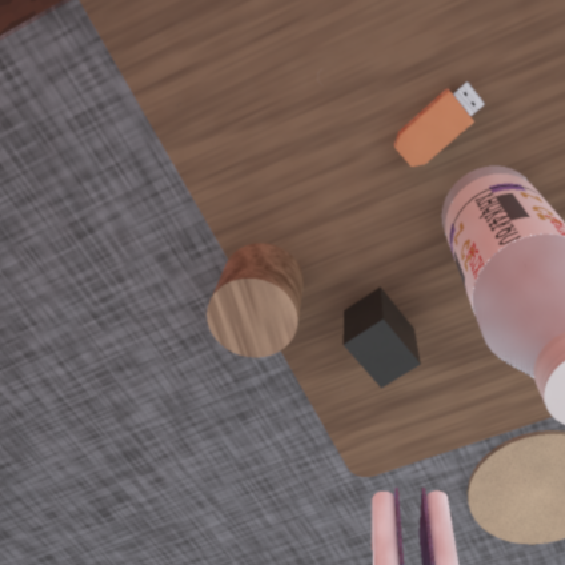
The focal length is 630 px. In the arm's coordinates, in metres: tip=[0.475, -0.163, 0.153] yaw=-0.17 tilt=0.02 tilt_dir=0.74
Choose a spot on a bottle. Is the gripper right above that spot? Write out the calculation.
Bottle: at (540, 296)
Where the gripper would land: (373, 186)
Offset right in the picture ~ 0.053 m
Offset up in the picture ~ 0.001 m
Picture right, in the arm's axes = (cos(yaw), sin(yaw)) = (cos(-0.17), sin(-0.17)) = (0.986, -0.169)
Picture up, in the arm's axes = (-sin(yaw), cos(yaw)) = (0.169, 0.986)
Move = offset right * picture right + offset up * picture up = 0.053 * (0.986, -0.169) + 0.001 * (0.169, 0.986) = (0.052, -0.008) m
Goal = tip + move = (0.475, -0.163) + (0.052, -0.008) = (0.527, -0.171) m
Length of the move = sqrt(0.052**2 + (-0.008)**2) = 0.053 m
Lined up (within 0.02 m)? 0.053 >= 0.02, so no
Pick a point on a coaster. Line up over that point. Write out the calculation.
Coaster: at (541, 487)
Where the gripper would land: (373, 186)
Offset right in the picture ~ 0.117 m
Offset up in the picture ~ -0.212 m
Picture right, in the arm's axes = (cos(yaw), sin(yaw)) = (cos(-0.17), sin(-0.17)) = (0.986, -0.169)
Picture up, in the arm's axes = (-sin(yaw), cos(yaw)) = (0.169, 0.986)
Move = offset right * picture right + offset up * picture up = 0.117 * (0.986, -0.169) + (-0.212) * (0.169, 0.986) = (0.080, -0.229) m
Goal = tip + move = (0.475, -0.163) + (0.080, -0.229) = (0.555, -0.392) m
Length of the move = sqrt(0.080**2 + (-0.229)**2) = 0.243 m
Lined up before moving (within 0.02 m)? 0.243 >= 0.02, so no
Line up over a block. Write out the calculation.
Block: at (380, 337)
Where the gripper would land: (373, 186)
Offset right in the picture ~ 0.003 m
Offset up in the picture ~ -0.071 m
Picture right, in the arm's axes = (cos(yaw), sin(yaw)) = (cos(-0.17), sin(-0.17)) = (0.986, -0.169)
Picture up, in the arm's axes = (-sin(yaw), cos(yaw)) = (0.169, 0.986)
Move = offset right * picture right + offset up * picture up = 0.003 * (0.986, -0.169) + (-0.071) * (0.169, 0.986) = (-0.009, -0.071) m
Goal = tip + move = (0.475, -0.163) + (-0.009, -0.071) = (0.466, -0.234) m
Length of the move = sqrt((-0.009)**2 + (-0.071)**2) = 0.072 m
Lined up before moving (within 0.02 m)? 0.072 >= 0.02, so no
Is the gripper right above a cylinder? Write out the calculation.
Cylinder: at (256, 301)
Where the gripper would land: (373, 186)
Offset right in the picture ~ -0.059 m
Offset up in the picture ~ -0.045 m
Picture right, in the arm's axes = (cos(yaw), sin(yaw)) = (cos(-0.17), sin(-0.17)) = (0.986, -0.169)
Picture up, in the arm's axes = (-sin(yaw), cos(yaw)) = (0.169, 0.986)
Move = offset right * picture right + offset up * picture up = -0.059 * (0.986, -0.169) + (-0.045) * (0.169, 0.986) = (-0.066, -0.034) m
Goal = tip + move = (0.475, -0.163) + (-0.066, -0.034) = (0.409, -0.197) m
Length of the move = sqrt((-0.066)**2 + (-0.034)**2) = 0.074 m
Lined up (within 0.02 m)? 0.074 >= 0.02, so no
